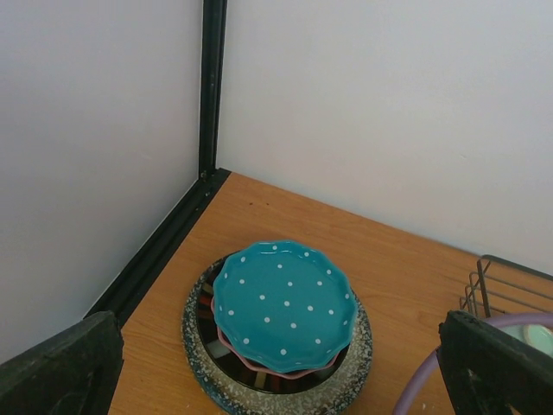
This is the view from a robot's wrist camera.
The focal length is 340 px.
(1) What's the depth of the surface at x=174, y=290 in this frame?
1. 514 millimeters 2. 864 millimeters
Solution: 1. 514 millimeters
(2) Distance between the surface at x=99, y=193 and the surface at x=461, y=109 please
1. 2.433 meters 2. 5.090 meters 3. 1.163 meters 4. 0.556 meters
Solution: 4. 0.556 meters
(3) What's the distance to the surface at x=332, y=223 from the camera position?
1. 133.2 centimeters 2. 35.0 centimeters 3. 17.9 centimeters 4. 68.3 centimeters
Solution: 4. 68.3 centimeters
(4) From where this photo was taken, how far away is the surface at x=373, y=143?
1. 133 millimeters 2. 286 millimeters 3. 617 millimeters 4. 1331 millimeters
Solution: 3. 617 millimeters
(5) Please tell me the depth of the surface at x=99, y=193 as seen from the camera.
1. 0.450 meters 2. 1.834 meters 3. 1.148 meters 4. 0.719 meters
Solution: 1. 0.450 meters
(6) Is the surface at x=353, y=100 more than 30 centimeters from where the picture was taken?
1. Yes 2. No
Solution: 1. Yes
